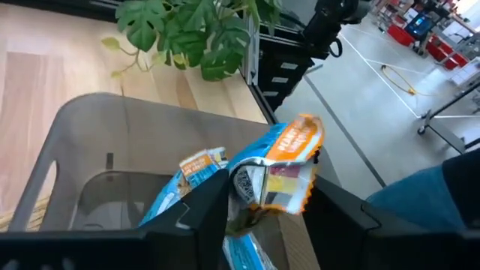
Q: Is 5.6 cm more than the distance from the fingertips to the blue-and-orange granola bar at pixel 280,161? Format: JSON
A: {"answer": true}
